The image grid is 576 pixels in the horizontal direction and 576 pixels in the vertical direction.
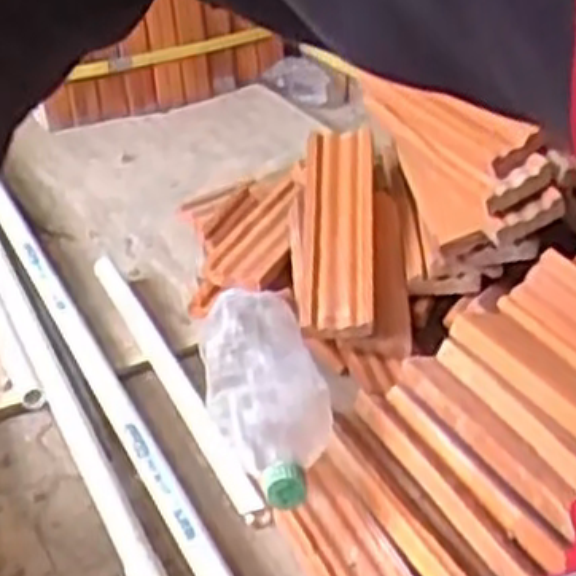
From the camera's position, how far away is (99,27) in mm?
380

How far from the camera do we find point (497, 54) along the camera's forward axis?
299mm

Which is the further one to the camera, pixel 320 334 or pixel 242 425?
pixel 320 334

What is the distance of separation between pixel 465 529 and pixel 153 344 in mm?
356

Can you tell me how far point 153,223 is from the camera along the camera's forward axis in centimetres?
121.0

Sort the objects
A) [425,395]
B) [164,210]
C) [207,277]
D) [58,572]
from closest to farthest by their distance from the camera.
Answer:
[58,572] → [425,395] → [207,277] → [164,210]

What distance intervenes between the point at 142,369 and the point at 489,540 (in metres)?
0.362

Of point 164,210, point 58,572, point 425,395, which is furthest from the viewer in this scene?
point 164,210

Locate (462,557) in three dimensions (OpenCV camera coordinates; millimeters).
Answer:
(119, 184, 742)

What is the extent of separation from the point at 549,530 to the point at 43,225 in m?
0.647

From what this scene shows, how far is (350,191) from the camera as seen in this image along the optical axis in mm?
986

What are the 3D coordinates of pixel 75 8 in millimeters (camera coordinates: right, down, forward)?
(-69, -90, 364)

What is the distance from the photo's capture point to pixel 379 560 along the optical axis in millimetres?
760

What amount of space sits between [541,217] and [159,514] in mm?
388

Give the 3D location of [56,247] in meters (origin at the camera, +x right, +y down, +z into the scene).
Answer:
(-0.237, -0.041, 1.136)

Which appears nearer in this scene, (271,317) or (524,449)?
(524,449)

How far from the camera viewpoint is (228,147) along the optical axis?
134.3cm

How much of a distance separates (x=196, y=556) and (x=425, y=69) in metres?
0.512

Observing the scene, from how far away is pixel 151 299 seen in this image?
41.99 inches

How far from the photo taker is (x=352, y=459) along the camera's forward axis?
0.825 meters

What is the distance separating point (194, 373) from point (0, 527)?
0.770 ft

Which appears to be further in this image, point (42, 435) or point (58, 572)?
point (42, 435)

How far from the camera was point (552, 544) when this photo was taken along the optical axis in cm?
73.2
